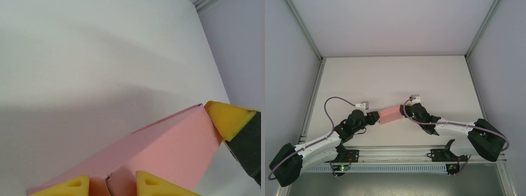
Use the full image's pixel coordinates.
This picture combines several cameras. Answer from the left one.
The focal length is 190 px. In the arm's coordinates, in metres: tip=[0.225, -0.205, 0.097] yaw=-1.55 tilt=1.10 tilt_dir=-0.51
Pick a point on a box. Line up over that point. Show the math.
Box: pixel (173, 147)
Where the gripper would land: (116, 184)
Offset right in the image ≈ 0.048 m
Offset up in the image ≈ 0.024 m
Image right, in the arm's axes = (cos(yaw), sin(yaw)) = (cos(-1.55), sin(-1.55)) = (0.021, -1.000)
Image up, in the arm's axes = (-sin(yaw), cos(yaw)) = (1.000, 0.021)
Move = offset right × image right + offset up × image up = 0.048 × (0.021, -1.000) + 0.024 × (1.000, 0.021) = (0.025, -0.047) m
Target = tip + move = (0.225, -0.205) + (0.025, -0.047) = (0.250, -0.252) m
Distance to move = √(0.025² + (-0.047)²) = 0.053 m
Lined up to begin with (within 0.02 m)? 0.053 ≥ 0.02, so no
